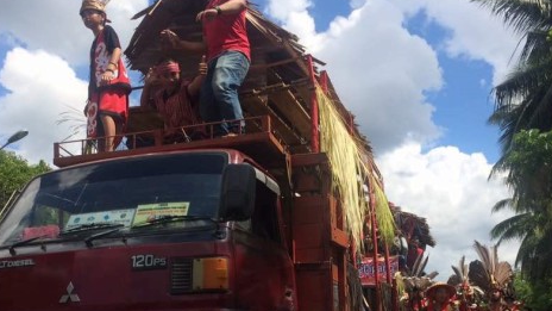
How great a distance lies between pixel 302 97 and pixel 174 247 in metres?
2.78

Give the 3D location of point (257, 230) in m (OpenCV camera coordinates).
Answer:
(-0.12, 0.50, 4.60)

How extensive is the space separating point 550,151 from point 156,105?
20.6ft

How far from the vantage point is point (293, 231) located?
551 centimetres

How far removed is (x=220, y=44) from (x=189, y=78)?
1046 millimetres

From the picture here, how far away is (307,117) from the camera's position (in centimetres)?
653

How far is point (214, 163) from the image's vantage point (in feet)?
14.9

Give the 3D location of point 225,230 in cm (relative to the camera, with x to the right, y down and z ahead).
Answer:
(-30, 44, 406)

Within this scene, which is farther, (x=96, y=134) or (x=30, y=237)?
(x=96, y=134)

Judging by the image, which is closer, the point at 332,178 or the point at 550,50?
the point at 332,178

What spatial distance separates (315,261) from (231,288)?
1592 millimetres

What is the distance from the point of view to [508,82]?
73.1 feet

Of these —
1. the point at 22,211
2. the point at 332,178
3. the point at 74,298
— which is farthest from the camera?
the point at 332,178

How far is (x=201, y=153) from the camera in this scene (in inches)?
183

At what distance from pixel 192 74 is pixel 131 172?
8.57 feet

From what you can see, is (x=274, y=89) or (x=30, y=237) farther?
(x=274, y=89)

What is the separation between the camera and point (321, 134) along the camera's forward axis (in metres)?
6.07

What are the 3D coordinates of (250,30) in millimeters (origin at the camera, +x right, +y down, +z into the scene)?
(-244, -1185, 6643)

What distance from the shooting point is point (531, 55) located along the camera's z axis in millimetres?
20438

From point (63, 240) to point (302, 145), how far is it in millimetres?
3025

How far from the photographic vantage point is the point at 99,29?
7039 mm

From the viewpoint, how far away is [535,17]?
20557 millimetres

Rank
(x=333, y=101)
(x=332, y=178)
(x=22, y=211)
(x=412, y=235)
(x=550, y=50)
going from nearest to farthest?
(x=22, y=211)
(x=332, y=178)
(x=333, y=101)
(x=412, y=235)
(x=550, y=50)
